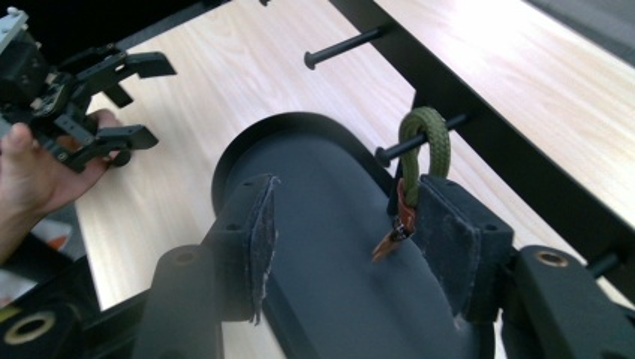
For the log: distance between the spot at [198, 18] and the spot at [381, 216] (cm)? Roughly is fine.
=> Looks like 39 cm.
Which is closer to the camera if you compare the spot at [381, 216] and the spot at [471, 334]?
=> The spot at [471, 334] is closest.
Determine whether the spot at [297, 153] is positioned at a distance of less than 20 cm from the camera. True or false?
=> False.
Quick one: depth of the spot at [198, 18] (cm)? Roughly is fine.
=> I'd say 47 cm.
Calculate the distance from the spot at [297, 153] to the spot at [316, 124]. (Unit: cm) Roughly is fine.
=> Straight line: 4 cm.
